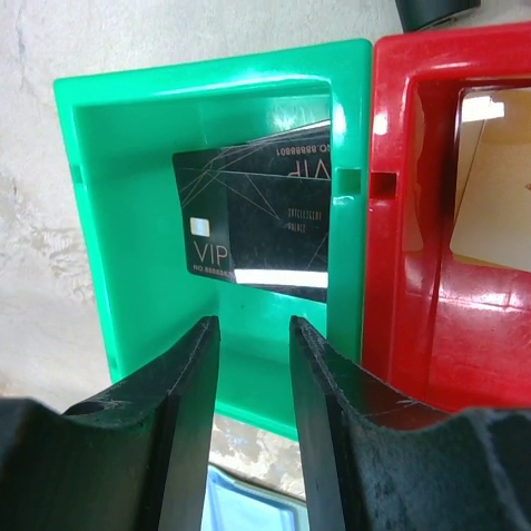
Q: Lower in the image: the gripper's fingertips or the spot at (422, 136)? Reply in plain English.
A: In the image, the gripper's fingertips appear lower than the spot at (422, 136).
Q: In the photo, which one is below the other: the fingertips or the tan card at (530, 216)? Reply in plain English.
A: In the photo, the fingertips are below the tan card at (530, 216).
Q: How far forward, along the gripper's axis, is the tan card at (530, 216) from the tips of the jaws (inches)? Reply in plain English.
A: 0.8 inches.
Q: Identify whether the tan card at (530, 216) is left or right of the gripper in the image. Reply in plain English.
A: Right, that's it.
